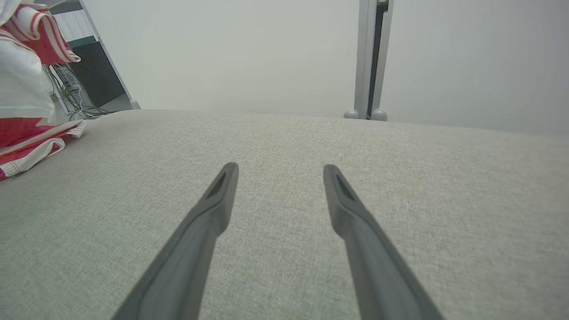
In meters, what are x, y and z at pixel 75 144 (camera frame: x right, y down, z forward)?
(-0.370, -0.023, 0.374)

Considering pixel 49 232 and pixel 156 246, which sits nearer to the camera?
pixel 156 246

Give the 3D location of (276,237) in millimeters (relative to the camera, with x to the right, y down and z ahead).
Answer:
(-5, 60, 164)

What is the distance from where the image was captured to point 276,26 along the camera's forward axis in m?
0.551

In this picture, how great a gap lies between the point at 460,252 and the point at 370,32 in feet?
1.618

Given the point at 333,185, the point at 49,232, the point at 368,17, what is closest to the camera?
the point at 333,185

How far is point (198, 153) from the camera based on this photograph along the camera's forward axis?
0.921 ft

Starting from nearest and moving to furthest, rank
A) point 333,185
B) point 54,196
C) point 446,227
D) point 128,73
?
1. point 333,185
2. point 446,227
3. point 54,196
4. point 128,73

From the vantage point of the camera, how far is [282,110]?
2.249ft

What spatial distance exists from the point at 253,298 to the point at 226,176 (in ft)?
0.285

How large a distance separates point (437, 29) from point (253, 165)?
48.8cm

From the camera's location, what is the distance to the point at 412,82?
1.680 ft

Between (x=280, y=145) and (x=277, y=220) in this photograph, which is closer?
(x=277, y=220)

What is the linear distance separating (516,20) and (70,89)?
261.5 centimetres

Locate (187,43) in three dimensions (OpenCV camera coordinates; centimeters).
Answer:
(-30.8, -36.8, 69.3)

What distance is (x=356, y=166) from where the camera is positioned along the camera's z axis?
0.717 ft

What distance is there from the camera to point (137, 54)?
81.7cm

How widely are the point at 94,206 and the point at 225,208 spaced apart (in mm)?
225

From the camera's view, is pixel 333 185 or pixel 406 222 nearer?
pixel 333 185

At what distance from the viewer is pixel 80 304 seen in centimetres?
14.2

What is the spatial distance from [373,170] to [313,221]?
0.279 feet

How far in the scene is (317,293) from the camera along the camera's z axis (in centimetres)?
12.9

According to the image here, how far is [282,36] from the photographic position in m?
0.560
